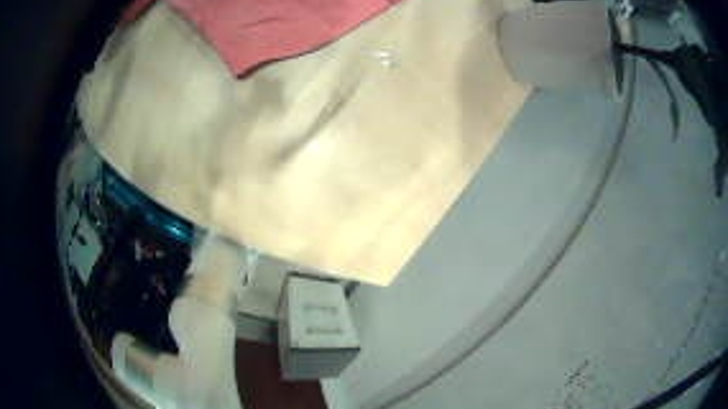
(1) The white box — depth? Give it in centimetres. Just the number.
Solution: 83
